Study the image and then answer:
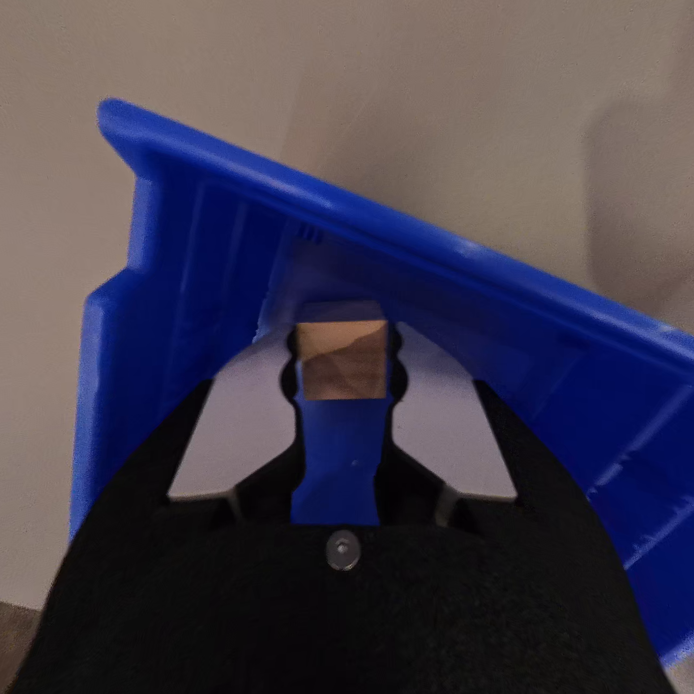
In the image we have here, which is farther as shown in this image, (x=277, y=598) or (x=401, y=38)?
(x=401, y=38)

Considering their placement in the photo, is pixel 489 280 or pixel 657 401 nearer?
pixel 489 280

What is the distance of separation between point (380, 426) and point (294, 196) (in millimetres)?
163

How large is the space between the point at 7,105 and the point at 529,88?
232 mm

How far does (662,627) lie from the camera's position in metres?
0.11

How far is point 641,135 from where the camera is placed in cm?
13.4

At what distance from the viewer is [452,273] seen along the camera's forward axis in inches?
2.71

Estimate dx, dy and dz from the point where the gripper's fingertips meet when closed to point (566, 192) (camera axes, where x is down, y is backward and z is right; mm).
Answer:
(-67, 0, 110)

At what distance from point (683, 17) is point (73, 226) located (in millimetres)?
289

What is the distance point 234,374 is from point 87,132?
0.14 meters

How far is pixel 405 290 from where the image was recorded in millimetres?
158

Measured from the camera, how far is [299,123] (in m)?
0.13

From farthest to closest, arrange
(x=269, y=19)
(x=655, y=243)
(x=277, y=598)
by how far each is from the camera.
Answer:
(x=655, y=243)
(x=269, y=19)
(x=277, y=598)

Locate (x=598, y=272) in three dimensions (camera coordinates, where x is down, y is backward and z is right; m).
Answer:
(-0.040, -0.157, 0.136)

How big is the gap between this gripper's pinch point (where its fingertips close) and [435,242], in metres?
0.09

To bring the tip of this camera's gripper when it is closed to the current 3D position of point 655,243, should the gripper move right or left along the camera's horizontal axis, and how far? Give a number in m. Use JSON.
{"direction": "right", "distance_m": 0.162}

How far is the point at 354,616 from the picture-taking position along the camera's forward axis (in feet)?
0.14

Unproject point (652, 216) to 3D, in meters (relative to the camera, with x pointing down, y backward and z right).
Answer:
(-0.066, -0.147, 0.155)

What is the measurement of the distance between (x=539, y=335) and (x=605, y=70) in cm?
12.1

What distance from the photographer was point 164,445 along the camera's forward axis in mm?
71

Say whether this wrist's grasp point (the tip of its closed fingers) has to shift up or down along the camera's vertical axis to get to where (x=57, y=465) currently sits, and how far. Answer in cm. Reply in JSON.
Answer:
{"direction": "down", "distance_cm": 9.4}

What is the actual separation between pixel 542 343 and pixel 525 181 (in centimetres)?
8.7

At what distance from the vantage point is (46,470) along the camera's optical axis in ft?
0.68

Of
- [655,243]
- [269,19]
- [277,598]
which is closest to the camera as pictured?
[277,598]

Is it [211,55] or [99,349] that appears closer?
[99,349]

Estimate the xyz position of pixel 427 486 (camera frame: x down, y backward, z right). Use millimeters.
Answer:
(31, -65, 18)

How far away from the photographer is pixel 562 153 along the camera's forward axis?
0.451 feet
